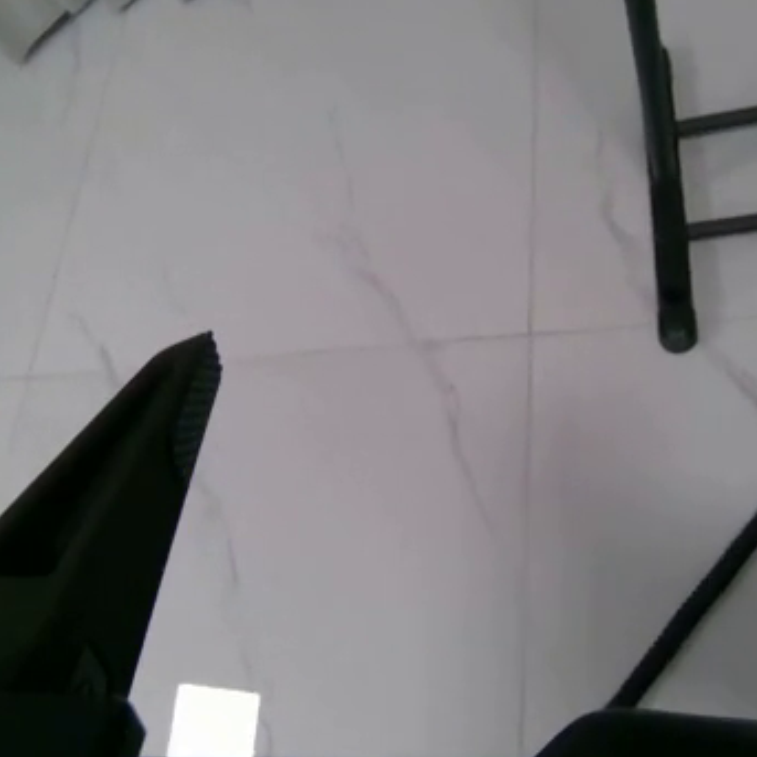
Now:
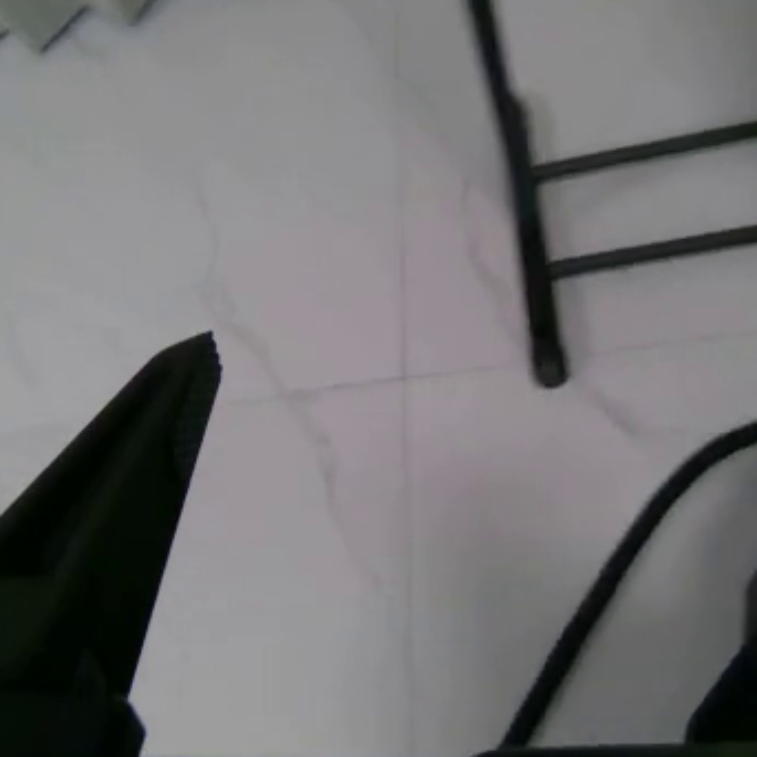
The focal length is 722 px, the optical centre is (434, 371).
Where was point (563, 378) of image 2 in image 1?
[693, 342]
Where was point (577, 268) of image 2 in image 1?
[715, 230]
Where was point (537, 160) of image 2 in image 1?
[678, 115]
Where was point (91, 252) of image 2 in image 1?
[236, 198]
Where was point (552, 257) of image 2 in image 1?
[690, 218]
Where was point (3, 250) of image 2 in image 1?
[157, 193]
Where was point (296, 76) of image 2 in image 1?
[434, 22]
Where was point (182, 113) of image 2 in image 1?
[321, 61]
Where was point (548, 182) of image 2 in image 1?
[688, 138]
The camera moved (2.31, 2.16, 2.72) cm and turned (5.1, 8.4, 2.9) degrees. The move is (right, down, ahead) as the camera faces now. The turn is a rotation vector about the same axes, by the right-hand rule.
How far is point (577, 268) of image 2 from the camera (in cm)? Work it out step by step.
Match in image 1: (715, 230)
Lens distortion: small
Corrected for the turn = (715, 230) rotated by (-5.1, -8.4, -2.9) degrees = (591, 290)
Shift in y = 290 - 268 = 22 px
Pixels from centre = 290 - 371 = -81 px
Depth = (focal length * move down - pixels from centre * move ahead) / shift = (722 * 2.16 - (-81) * 2.72) / 22 = (1559.52 - (-220.32)) / 22 = 1779.84 / 22 = 80.9 cm
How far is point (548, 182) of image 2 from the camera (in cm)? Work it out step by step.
Match in image 1: (688, 138)
Lens distortion: small
Corrected for the turn = (688, 138) rotated by (-5.1, -8.4, -2.9) degrees = (560, 205)
Shift in y = 205 - 182 = 23 px
Pixels from centre = 205 - 371 = -166 px
Depth = (focal length * move down - pixels from centre * move ahead) / shift = (722 * 2.16 - (-166) * 2.72) / 23 = (1559.52 - (-451.52)) / 23 = 2011.04 / 23 = 87.4 cm
